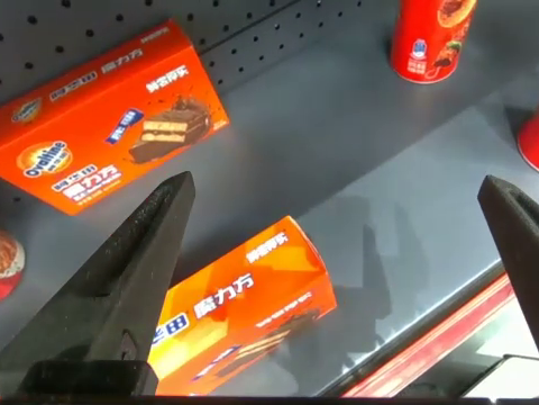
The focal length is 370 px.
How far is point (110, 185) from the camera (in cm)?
34.1
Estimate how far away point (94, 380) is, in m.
0.06
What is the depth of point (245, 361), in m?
0.25
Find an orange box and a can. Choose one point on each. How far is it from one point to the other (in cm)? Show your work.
Orange box: at (76, 138), depth ≈ 28.5 cm
Can: at (434, 20), depth ≈ 29.5 cm
Difference in the image plane ≈ 29.7 cm
Depth difference = 29.5 − 28.5 = 1.0 cm
Total distance = √(difference in the image plane² + depth difference²) = √(29.7² + 1.0²) = 29.7 cm
